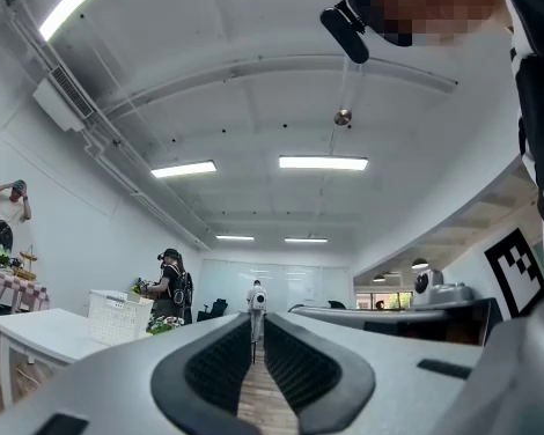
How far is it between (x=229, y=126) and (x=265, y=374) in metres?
3.951

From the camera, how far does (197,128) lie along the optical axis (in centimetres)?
276.4

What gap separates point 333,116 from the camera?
247.4cm

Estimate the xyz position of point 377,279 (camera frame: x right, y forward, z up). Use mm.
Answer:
(4648, 6767, -2622)

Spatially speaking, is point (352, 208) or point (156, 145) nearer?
point (156, 145)

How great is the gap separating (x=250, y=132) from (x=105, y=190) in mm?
3058

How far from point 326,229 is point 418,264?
3153 mm

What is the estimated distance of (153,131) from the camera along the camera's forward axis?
103.71 inches

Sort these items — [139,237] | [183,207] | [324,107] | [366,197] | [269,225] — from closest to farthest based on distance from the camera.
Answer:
[324,107]
[139,237]
[366,197]
[183,207]
[269,225]

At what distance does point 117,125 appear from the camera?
2419mm

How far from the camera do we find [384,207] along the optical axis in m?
4.008

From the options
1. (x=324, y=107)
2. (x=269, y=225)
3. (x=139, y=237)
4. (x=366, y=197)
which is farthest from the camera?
(x=269, y=225)

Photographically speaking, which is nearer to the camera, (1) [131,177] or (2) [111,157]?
(2) [111,157]

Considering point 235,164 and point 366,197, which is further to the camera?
point 366,197

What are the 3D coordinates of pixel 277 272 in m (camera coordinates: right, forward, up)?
(0.187, 5.669, -1.841)

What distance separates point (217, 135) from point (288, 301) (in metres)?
5.003

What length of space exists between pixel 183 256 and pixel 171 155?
11.211 ft

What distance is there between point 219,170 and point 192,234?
2.390m

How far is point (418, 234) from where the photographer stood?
8.903 ft

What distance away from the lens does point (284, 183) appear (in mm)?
4097

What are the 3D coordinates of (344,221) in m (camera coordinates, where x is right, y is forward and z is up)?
(2.278, 5.333, -0.110)

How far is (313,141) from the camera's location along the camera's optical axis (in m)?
2.967

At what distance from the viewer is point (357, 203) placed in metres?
4.600
